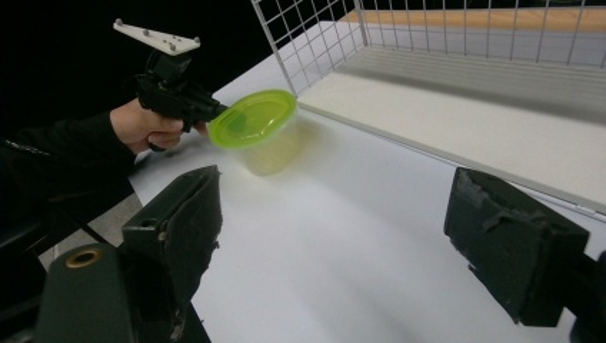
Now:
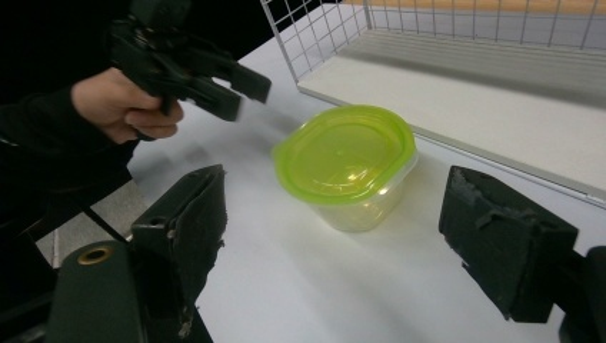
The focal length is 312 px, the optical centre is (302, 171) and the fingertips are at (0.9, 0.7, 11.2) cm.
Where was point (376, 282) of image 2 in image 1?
[374, 286]
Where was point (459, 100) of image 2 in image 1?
[453, 115]
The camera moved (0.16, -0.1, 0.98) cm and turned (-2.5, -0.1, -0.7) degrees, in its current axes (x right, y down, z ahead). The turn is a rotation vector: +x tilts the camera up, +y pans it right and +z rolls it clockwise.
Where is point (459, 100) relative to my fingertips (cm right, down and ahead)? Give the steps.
Same point in image 1: (453, 115)
Lens distortion: small
Without the rotation = (453, 115) rotated by (2.5, 0.1, 0.7) degrees = (456, 103)
Disparity in x = 456 - 459 = -3 px, too small to triangulate
Depth: about 29.8 cm
Right of the camera = (x - centre x) * depth / focal length = (459 - 302) * 29.8 / 312 = 15.0 cm
Down from the camera = (y - centre y) * depth / focal length = (100 - 171) * 29.8 / 312 = -6.8 cm
From the fingertips = (right, down, depth) - fingertips = (15.0, -6.8, 29.8) - (0.9, 0.7, 11.2) = (14.1, -7.5, 18.6) cm
Between the fingers? no
